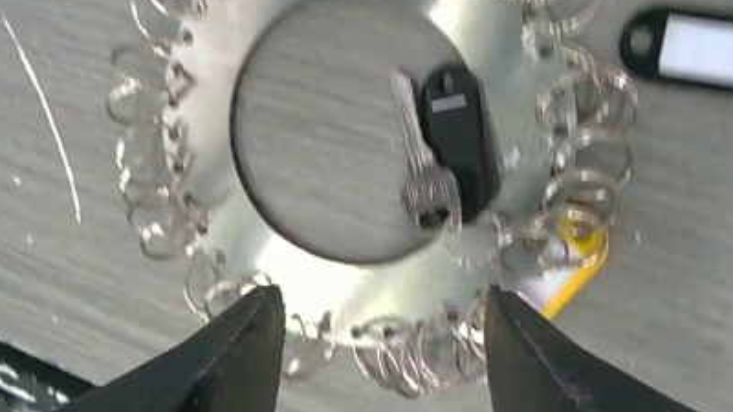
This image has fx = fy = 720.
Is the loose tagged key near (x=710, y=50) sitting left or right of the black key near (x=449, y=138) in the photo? right
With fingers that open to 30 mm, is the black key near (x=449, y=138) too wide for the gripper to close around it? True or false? false
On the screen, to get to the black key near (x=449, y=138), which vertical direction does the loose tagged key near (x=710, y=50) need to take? down
